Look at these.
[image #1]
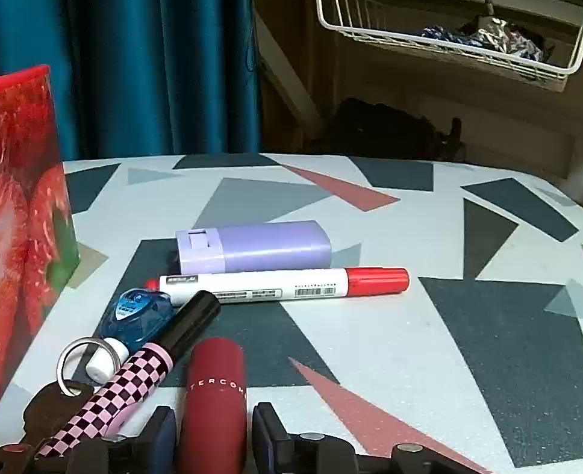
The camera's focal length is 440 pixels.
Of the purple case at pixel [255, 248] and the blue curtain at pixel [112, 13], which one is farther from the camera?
the blue curtain

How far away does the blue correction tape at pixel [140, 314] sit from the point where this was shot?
8.1 in

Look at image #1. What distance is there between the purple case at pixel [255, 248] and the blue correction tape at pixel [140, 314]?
3.2 in

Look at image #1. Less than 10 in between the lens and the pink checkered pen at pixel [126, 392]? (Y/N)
Y

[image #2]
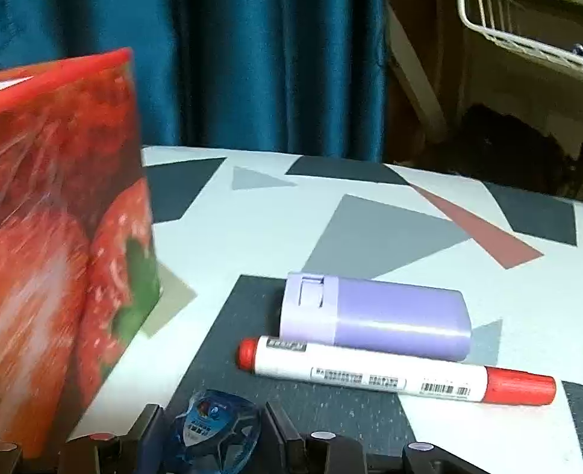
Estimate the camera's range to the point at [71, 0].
16.2 in

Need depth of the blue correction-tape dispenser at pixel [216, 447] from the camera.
4.4 in

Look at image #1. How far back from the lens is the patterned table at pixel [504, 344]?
9.0 in

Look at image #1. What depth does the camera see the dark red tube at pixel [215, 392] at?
5.5 in

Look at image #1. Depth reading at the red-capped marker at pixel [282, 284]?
9.8 in

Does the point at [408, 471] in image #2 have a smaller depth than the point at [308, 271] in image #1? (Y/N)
Y

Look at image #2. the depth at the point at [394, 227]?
12.9 in

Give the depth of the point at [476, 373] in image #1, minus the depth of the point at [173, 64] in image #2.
-10.3 in

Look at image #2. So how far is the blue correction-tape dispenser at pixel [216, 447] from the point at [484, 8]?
21.9 in

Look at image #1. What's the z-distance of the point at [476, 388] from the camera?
7.8 in

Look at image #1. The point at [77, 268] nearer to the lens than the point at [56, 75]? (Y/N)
Y

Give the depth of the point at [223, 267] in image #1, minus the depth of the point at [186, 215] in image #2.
-3.0 in

